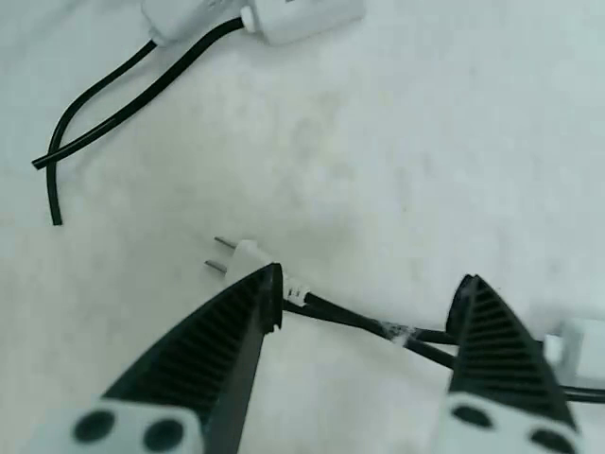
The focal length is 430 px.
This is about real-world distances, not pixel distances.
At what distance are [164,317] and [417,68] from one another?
0.174m

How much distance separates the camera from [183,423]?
0.074 m

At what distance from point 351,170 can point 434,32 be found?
69 mm

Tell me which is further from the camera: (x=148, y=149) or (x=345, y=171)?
(x=148, y=149)

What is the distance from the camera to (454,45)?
185 millimetres

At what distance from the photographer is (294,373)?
0.673 feet

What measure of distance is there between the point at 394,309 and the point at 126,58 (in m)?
0.192

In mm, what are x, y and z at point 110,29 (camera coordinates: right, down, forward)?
(-103, -106, 238)

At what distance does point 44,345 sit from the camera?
25.1 centimetres

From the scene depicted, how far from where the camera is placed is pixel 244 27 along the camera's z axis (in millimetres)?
212

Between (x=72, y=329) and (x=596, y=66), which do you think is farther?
(x=72, y=329)

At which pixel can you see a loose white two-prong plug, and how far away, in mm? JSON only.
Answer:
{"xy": [243, 256], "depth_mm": 213}

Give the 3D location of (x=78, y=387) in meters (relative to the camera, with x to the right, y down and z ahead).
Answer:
(-0.122, 0.093, 0.242)

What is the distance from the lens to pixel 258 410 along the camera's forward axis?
0.210 metres

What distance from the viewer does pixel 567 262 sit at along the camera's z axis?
172 mm

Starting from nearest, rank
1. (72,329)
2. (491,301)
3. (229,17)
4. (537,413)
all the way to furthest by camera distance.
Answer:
(537,413) < (491,301) < (229,17) < (72,329)

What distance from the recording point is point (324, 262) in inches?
7.93

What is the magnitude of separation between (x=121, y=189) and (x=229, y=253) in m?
0.076
